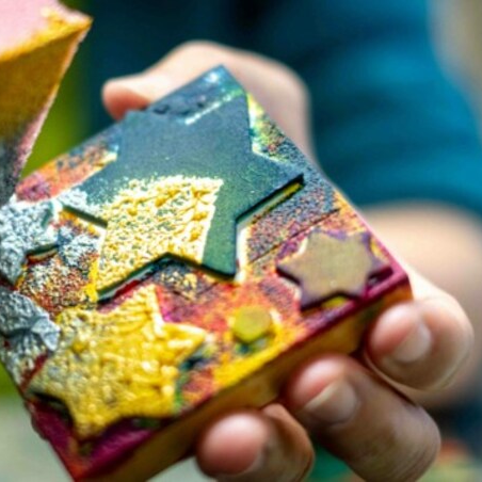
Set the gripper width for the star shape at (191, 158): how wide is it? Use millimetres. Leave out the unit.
48
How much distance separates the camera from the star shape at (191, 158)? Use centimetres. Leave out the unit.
28.6
